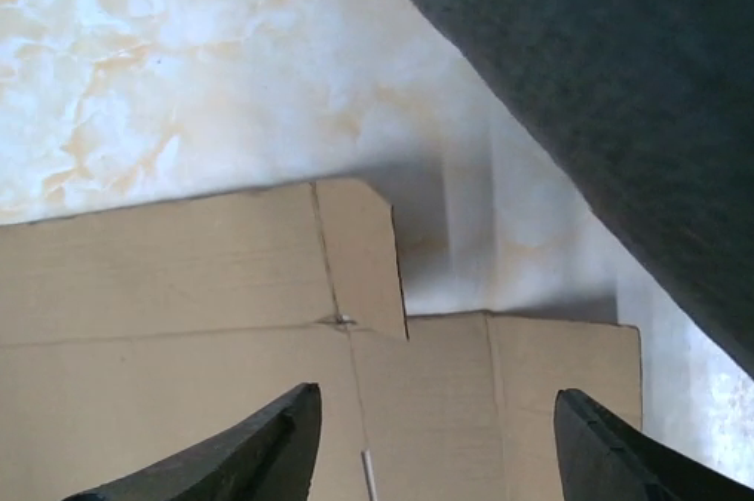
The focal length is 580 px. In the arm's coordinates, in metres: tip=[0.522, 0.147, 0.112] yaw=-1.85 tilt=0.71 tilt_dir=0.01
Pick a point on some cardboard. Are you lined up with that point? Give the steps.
Cardboard: at (134, 329)
Going straight down, the gripper lands at: (487, 330)
Gap right in the image ~ -0.170 m
Gap up in the image ~ -0.009 m
Image right, in the arm's axes = (cos(yaw), sin(yaw)) = (cos(-1.85), sin(-1.85)) = (-0.276, -0.961)
Image up, in the arm's axes = (-sin(yaw), cos(yaw)) = (0.961, -0.276)
Move = gap right * image right + gap up * image up = -0.170 * (-0.276, -0.961) + (-0.009) * (0.961, -0.276) = (0.038, 0.166) m
Target = tip + move = (0.522, 0.147) + (0.038, 0.166) = (0.560, 0.313) m
Distance to move = sqrt(0.038**2 + 0.166**2) = 0.170 m
Lined up (within 0.02 m)? 0.170 >= 0.02, so no
